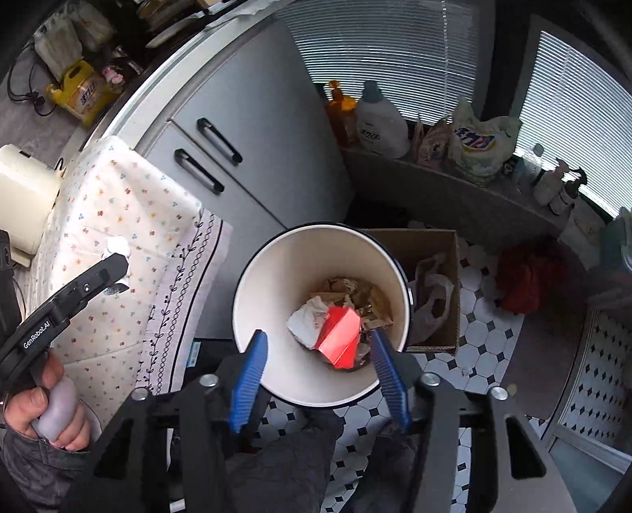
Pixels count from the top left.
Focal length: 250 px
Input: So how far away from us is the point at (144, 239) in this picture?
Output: 11.0 inches
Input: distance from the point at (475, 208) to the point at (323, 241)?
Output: 24.4 inches
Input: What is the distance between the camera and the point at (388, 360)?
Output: 3.5 inches
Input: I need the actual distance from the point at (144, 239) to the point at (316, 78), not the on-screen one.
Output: 26.1 inches
